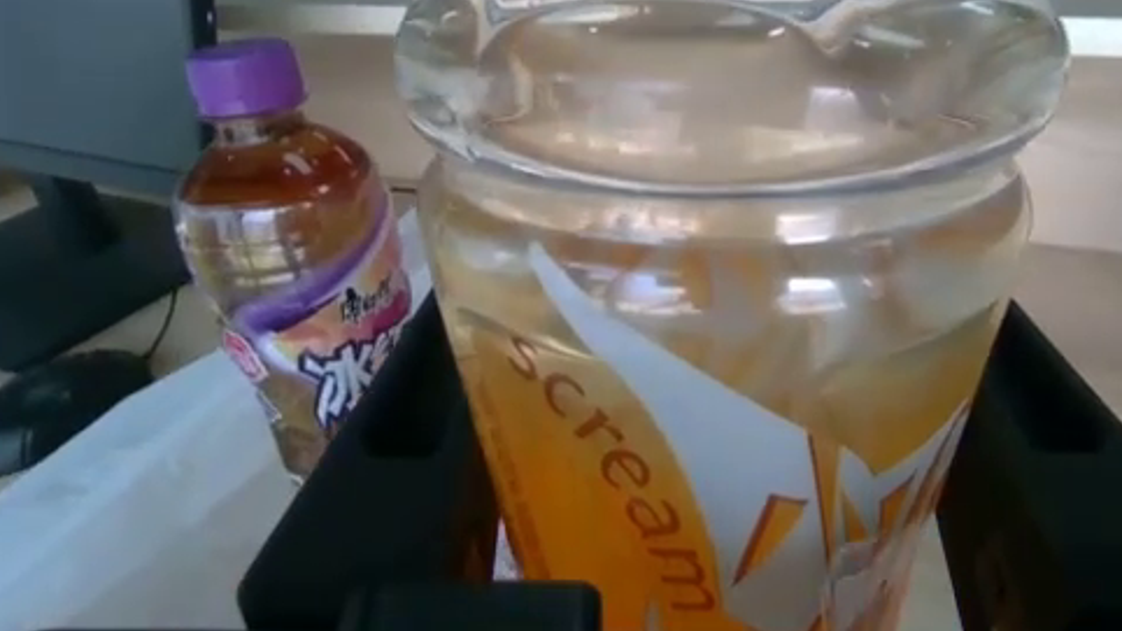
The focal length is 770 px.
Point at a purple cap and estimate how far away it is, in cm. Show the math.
Pixel: (243, 71)
Edges: (240, 40), (250, 114)
Size in the image = sqrt((250 - 240)^2 + (114 - 40)^2) = 75 px
Real size ≈ 2.1 cm
Distance = focal length * real size / size in the image = 770 * 2.1 / 75 = 21.6 cm
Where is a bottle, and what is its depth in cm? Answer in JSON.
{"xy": [289, 243], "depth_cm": 20.1}
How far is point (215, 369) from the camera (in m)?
0.289
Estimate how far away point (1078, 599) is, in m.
0.062
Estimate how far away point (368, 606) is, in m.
0.061
